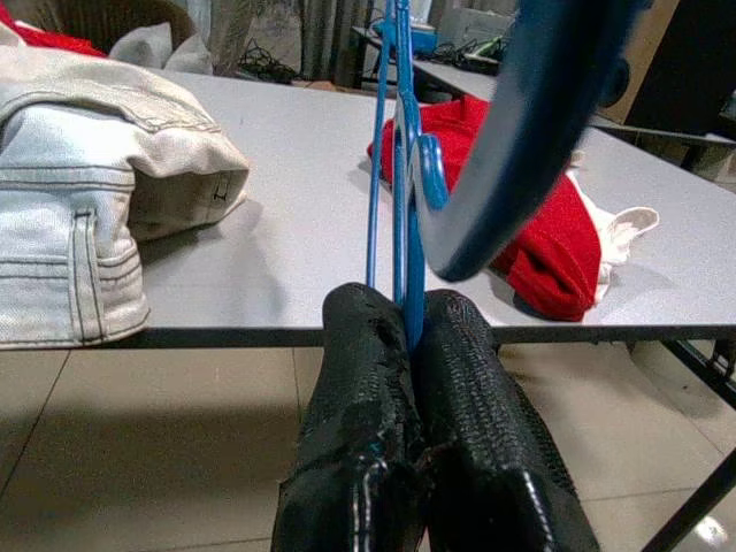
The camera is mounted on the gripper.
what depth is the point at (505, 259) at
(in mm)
347 mm

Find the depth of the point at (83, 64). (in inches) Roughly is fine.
14 in

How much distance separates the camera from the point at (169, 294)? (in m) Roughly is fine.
0.27 m

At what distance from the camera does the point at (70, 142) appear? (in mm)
197 mm

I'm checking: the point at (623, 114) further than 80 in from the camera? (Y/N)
N

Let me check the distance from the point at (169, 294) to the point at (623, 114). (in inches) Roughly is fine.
46 in

